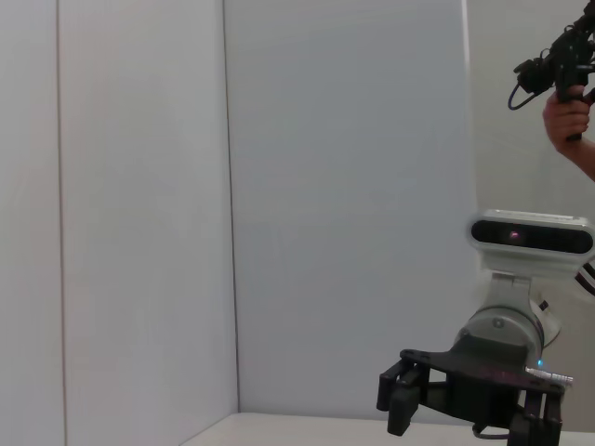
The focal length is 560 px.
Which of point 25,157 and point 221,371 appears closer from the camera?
point 25,157

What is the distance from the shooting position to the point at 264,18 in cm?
92.4

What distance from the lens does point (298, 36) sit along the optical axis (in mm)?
906

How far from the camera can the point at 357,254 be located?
86.9 centimetres

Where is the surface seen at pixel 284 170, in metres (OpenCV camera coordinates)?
(-0.012, -0.089, 0.910)

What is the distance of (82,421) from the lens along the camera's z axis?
0.589 metres

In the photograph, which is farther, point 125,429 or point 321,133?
point 321,133

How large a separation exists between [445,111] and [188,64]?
0.384m

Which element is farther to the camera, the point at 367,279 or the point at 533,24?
the point at 533,24

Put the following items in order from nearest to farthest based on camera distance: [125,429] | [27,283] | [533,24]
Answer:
[27,283]
[125,429]
[533,24]

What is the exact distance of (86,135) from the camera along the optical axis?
0.625 m

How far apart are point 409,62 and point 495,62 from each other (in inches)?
33.69

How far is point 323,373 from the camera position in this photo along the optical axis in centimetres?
87.9

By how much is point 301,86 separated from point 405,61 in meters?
0.165

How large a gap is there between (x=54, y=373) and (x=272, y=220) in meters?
0.436

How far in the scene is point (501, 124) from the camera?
1575mm

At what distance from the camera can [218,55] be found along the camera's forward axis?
36.43 inches

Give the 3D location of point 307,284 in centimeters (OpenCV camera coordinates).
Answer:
(2.5, 9.4, 89.3)

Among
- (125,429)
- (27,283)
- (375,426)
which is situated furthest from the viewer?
(375,426)

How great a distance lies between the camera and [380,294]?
85.6 cm

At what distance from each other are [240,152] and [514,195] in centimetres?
93.3

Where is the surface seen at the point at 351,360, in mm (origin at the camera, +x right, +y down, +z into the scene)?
(92, 207, 867)

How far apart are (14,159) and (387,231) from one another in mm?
521
